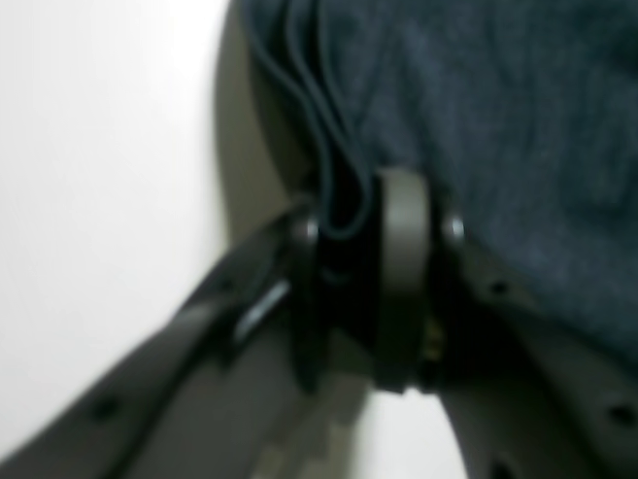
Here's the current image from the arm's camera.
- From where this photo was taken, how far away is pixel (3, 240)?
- About 12.0 centimeters.
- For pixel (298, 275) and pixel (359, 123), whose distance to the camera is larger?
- Pixel (359, 123).
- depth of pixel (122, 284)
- About 12.6 centimeters.
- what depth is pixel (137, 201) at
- About 12.8 centimeters.
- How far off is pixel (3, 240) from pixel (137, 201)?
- About 2.8 centimeters.
